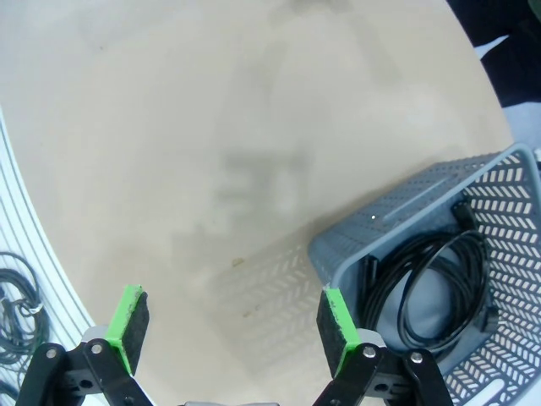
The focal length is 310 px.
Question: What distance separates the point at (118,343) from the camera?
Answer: 8.8 cm

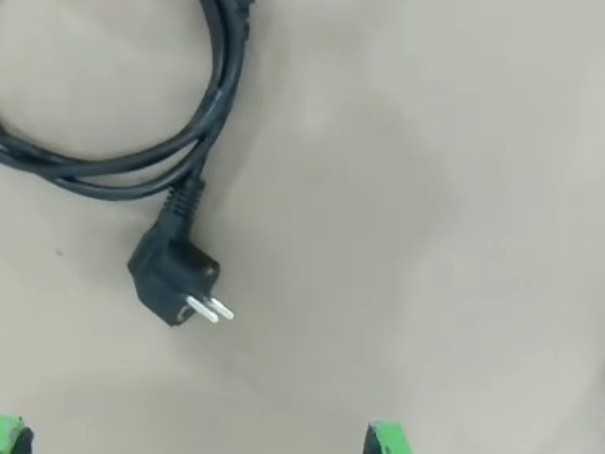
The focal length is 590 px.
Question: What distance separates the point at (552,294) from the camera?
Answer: 29.5 cm

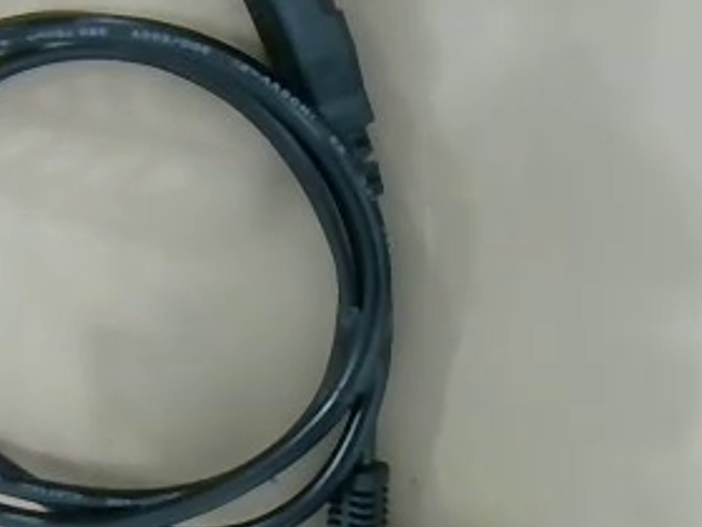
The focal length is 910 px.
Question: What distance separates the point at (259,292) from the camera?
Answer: 23.0 cm

